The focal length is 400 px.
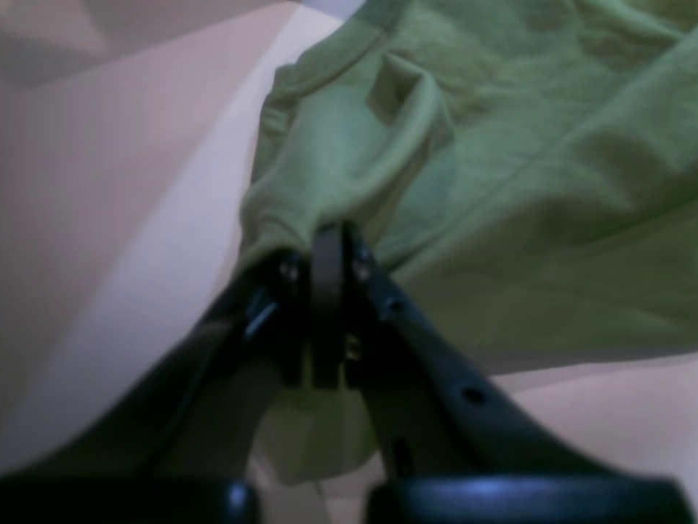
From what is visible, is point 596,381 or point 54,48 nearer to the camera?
point 596,381

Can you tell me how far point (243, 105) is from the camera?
248mm

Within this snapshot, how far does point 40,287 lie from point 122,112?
132mm

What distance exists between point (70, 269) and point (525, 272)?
0.849 feet

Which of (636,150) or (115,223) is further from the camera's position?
(115,223)

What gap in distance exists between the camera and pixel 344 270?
102mm

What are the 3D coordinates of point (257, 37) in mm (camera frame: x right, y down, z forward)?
(-62, -151, 263)

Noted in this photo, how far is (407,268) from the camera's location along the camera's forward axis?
0.16 meters

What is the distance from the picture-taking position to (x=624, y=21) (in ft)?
0.59

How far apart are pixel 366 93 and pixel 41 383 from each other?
0.807 ft

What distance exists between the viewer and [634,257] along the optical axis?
0.15 metres

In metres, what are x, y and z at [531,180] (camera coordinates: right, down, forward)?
(0.069, -0.031, 0.156)

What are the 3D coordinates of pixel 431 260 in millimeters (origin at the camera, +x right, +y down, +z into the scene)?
(32, -1, 156)

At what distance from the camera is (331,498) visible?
0.529 feet

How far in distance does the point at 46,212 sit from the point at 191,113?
123 millimetres

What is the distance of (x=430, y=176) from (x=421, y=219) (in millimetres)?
21

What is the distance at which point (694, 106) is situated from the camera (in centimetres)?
15.3

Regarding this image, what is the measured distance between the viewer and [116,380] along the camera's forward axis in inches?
8.25

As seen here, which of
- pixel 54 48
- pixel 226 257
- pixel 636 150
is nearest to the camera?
pixel 636 150

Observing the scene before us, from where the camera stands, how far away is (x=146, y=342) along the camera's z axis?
0.21 metres

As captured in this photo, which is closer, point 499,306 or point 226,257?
point 499,306

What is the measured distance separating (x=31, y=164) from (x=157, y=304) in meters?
0.17

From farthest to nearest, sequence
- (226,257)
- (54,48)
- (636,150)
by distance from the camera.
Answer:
(54,48) → (226,257) → (636,150)
